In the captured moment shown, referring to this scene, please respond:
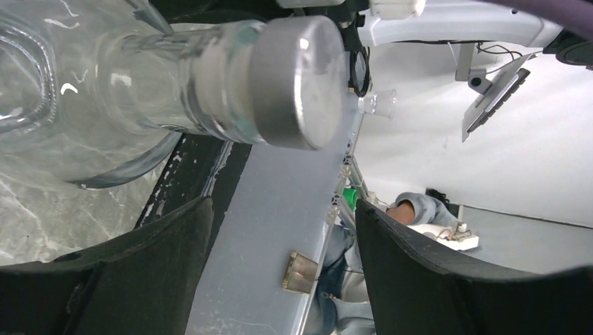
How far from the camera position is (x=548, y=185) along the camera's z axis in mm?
1585

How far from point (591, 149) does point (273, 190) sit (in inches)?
57.35

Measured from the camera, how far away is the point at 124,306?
0.074 m

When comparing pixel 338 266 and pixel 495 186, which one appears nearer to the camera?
pixel 338 266

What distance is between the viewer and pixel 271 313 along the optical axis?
57.9 centimetres

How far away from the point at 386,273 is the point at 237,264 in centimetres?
39.3

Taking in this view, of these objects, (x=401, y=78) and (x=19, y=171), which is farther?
(x=401, y=78)

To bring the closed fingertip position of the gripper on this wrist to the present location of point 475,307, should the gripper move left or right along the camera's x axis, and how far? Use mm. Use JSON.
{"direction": "right", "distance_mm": 38}

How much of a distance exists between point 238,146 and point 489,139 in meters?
1.453

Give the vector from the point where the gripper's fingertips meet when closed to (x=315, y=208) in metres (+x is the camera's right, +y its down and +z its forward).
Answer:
(0.052, 0.073, 0.551)

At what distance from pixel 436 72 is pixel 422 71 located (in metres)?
0.052

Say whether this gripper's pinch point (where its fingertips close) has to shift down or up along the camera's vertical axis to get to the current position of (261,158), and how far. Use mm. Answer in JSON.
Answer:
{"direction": "up", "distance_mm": 35}

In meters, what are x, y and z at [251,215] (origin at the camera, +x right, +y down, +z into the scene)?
(-0.069, 0.071, 0.470)

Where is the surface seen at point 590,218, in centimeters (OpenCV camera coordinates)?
(166.5, 27.5, 168.8)

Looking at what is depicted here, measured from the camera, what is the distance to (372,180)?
2.275m

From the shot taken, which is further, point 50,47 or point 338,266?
point 338,266

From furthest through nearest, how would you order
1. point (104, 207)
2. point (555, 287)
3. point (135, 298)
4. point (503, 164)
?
1. point (503, 164)
2. point (104, 207)
3. point (135, 298)
4. point (555, 287)

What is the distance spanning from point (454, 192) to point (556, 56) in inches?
80.84

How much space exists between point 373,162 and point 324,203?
138.6 cm

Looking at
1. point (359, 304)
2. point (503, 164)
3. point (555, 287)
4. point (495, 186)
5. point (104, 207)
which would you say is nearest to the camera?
point (555, 287)

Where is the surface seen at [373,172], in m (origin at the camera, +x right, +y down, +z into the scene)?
(0.565, 0.024, 2.188)

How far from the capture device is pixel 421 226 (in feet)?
3.343

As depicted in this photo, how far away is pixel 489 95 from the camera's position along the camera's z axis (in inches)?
26.53

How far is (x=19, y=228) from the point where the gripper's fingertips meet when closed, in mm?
207

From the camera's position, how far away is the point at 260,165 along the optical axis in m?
0.474

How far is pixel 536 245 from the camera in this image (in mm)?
1855

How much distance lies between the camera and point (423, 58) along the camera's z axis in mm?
1064
